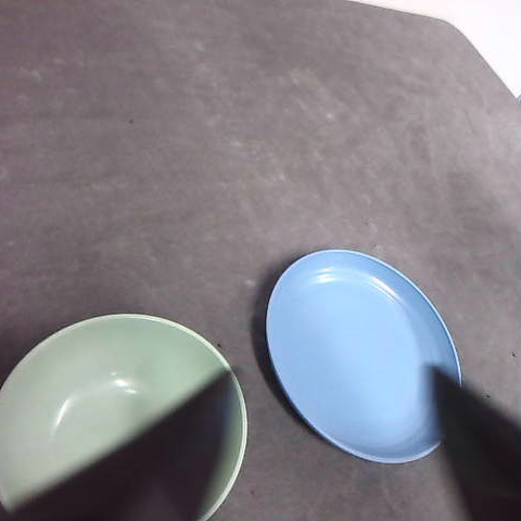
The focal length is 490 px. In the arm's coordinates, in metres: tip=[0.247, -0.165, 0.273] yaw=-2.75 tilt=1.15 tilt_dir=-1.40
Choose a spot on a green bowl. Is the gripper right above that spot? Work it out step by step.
Green bowl: at (110, 375)
Going straight down, the gripper lands: below the image
Gap right in the image: about -0.053 m
Gap up in the image: about 0.106 m
Image right, in the arm's axes = (cos(yaw), sin(yaw)) = (cos(-2.75), sin(-2.75)) = (-0.924, -0.382)
Image up, in the arm's axes = (-sin(yaw), cos(yaw)) = (0.382, -0.924)
Move = gap right * image right + gap up * image up = -0.053 * (-0.924, -0.382) + 0.106 * (0.382, -0.924) = (0.089, -0.078) m
Target = tip + move = (0.247, -0.165) + (0.089, -0.078) = (0.336, -0.243) m
Length of the move = sqrt(0.089^2 + (-0.078)^2) = 0.118 m
Lined up (within 0.02 m)? 0.118 >= 0.02, so no
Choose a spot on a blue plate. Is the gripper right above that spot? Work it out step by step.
Blue plate: at (355, 333)
Going straight down, the gripper lands: below the image
Gap right in the image: about 0.139 m
Gap up in the image: about 0.200 m
Image right, in the arm's axes = (cos(yaw), sin(yaw)) = (cos(-2.75), sin(-2.75)) = (-0.924, -0.382)
Image up, in the arm's axes = (-sin(yaw), cos(yaw)) = (0.382, -0.924)
Move = gap right * image right + gap up * image up = 0.139 * (-0.924, -0.382) + 0.200 * (0.382, -0.924) = (-0.052, -0.238) m
Target = tip + move = (0.247, -0.165) + (-0.052, -0.238) = (0.195, -0.403) m
Length of the move = sqrt((-0.052)^2 + (-0.238)^2) = 0.244 m
Lined up (within 0.02 m)? 0.244 >= 0.02, so no
